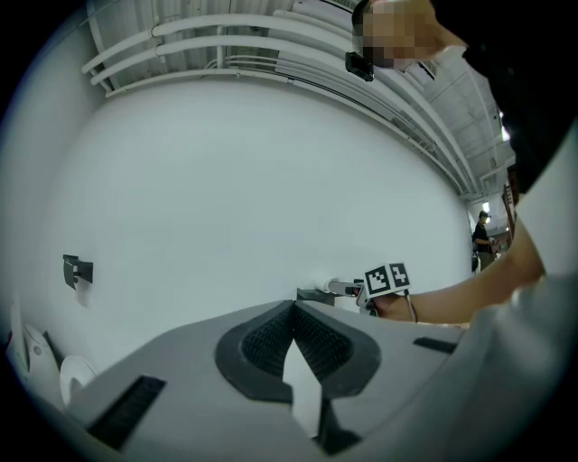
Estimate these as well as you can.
<question>Is the surface at (226, 230) nearer than 1100 mm to the camera or not?</question>
<answer>Yes.</answer>
<question>which is deeper the surface at (405, 316) or the surface at (287, 254)
Answer in a sentence.</question>
<answer>For the surface at (405, 316) versus the surface at (287, 254), the deeper object is the surface at (287, 254).</answer>
<question>Given the surface at (171, 208) and the surface at (267, 147), return the one closer to the camera. Answer in a sentence.</question>
<answer>From the camera's viewpoint, the closer of the surface at (171, 208) and the surface at (267, 147) is the surface at (171, 208).</answer>
<question>How far from the camera would you say the surface at (302, 223) is in mm? A rough figure will do. Answer in a sentence.</question>
<answer>Relative to the camera, the surface at (302, 223) sits at a depth of 556 mm.</answer>
<question>The surface at (405, 316) to the surface at (287, 254), how far in mm? A rough figure will do. Answer in a sentence.</question>
<answer>The distance from the surface at (405, 316) to the surface at (287, 254) is 402 mm.</answer>
<question>How far away does the surface at (243, 207) sit from the point where this was shot in mm? A rough figure will do. Answer in a sentence.</question>
<answer>The surface at (243, 207) sits 506 mm from the camera.</answer>
